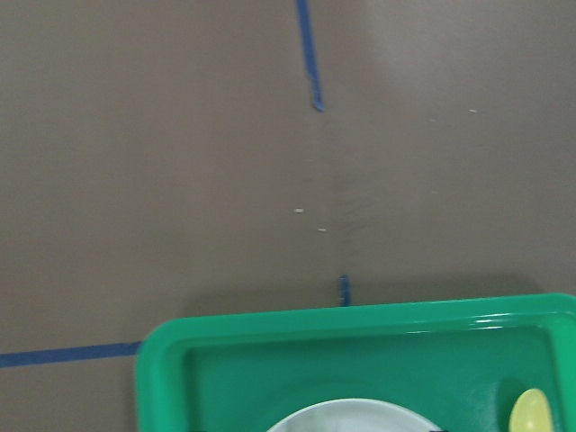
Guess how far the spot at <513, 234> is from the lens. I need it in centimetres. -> Roughly 32.3 cm.
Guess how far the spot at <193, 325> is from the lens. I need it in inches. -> Approximately 10.9 in.
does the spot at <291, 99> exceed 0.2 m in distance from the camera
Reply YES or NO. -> YES.
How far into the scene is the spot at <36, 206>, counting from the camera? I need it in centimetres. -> Close to 31.1 cm.
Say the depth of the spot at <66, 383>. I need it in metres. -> 0.301 m or so.
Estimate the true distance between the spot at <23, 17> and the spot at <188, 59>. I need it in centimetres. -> I get 13.4 cm.
